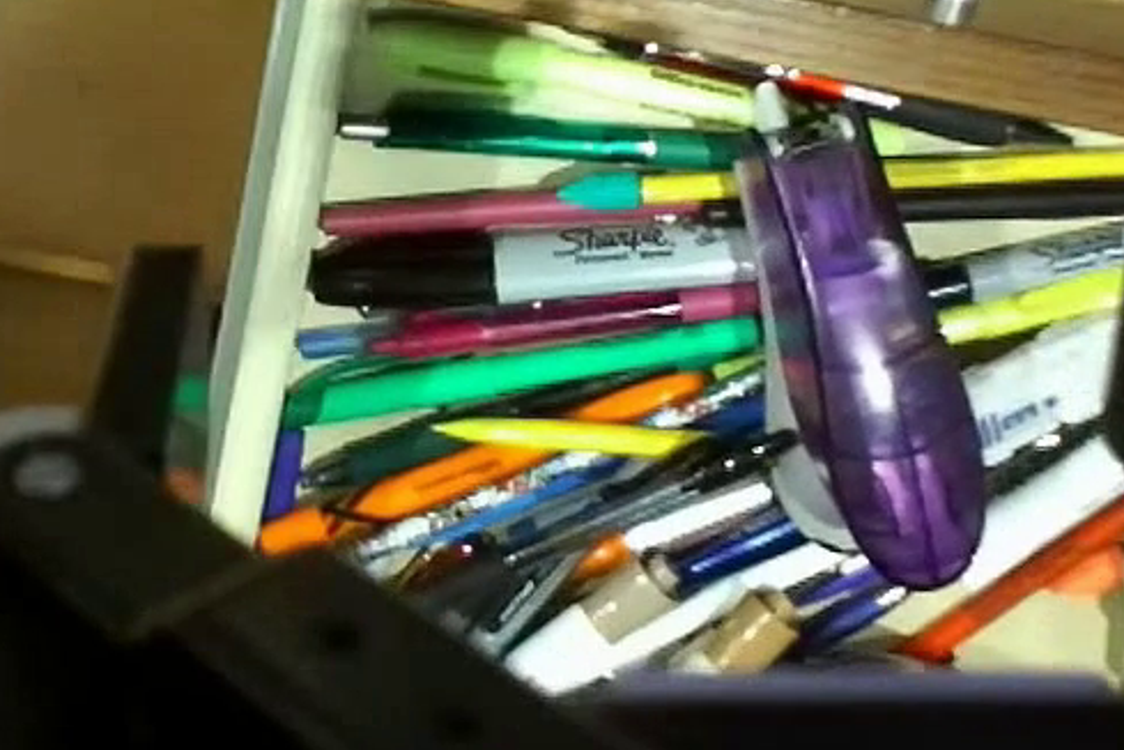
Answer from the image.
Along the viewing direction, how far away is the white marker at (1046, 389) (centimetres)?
Maybe 45.5 cm.

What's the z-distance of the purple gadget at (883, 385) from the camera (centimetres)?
40.7 cm from the camera.

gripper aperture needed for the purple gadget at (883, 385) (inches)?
Maybe 1.7 in.

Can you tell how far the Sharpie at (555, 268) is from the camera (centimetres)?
Roughly 45.9 cm from the viewpoint.

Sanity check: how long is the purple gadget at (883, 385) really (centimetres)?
My estimate is 11.7 cm.

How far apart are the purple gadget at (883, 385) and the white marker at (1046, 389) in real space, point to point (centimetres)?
Around 7.7 cm.

